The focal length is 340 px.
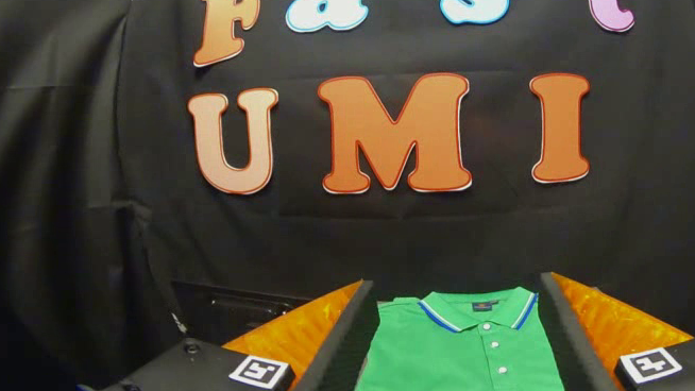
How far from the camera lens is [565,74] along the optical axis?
667mm

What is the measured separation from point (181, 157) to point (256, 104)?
340 millimetres

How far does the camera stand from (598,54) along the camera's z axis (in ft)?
2.066

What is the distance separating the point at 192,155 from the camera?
3.164ft

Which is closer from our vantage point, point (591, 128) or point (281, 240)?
point (591, 128)

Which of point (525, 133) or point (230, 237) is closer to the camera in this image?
point (525, 133)

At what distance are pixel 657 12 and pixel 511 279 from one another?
3.346ft

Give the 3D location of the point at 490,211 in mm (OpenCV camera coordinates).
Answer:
(346, 54, 793)

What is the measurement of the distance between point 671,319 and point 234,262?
4.808ft

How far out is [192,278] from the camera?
3.553 ft

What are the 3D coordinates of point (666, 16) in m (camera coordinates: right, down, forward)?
(0.900, -0.583, 0.525)

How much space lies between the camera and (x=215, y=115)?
905 mm

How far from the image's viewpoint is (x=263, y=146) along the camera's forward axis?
0.888 metres

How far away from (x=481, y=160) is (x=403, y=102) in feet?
0.821

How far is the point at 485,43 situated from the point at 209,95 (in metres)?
0.774

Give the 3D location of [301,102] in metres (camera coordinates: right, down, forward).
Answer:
(-0.126, -0.259, 0.838)

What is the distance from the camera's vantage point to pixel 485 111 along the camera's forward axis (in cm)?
73.9

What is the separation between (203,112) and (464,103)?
732 millimetres

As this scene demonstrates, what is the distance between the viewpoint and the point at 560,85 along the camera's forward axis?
2.222 ft

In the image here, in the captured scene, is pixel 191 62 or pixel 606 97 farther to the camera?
pixel 191 62

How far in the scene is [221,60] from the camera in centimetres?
87.0
